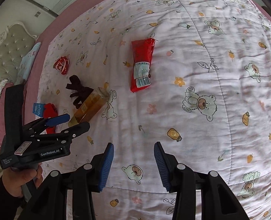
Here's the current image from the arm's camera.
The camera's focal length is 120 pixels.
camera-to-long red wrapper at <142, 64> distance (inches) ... 7.0
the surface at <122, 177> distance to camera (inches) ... 7.2
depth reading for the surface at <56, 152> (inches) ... 4.4
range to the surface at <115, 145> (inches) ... 7.8
